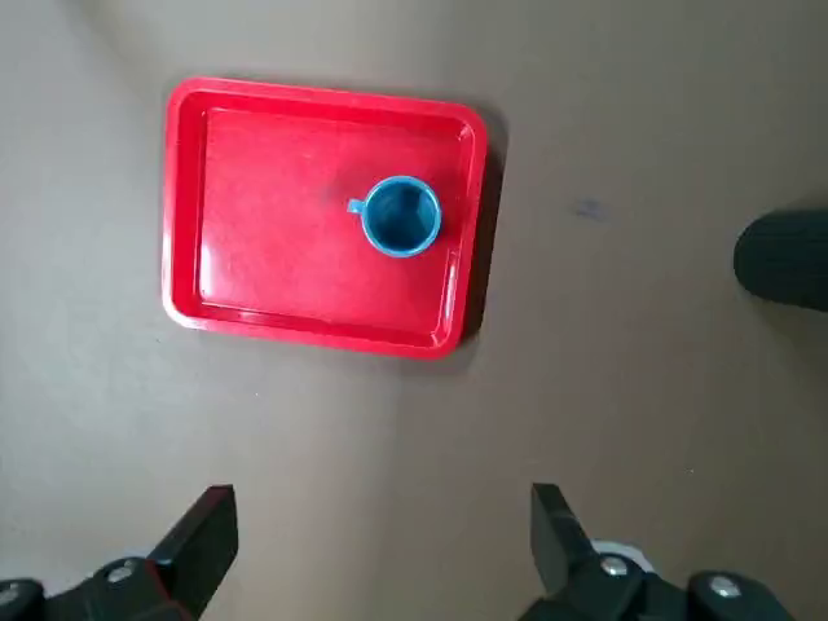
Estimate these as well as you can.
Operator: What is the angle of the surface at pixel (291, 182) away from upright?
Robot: approx. 89°
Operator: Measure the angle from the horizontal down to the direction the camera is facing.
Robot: approx. 80°
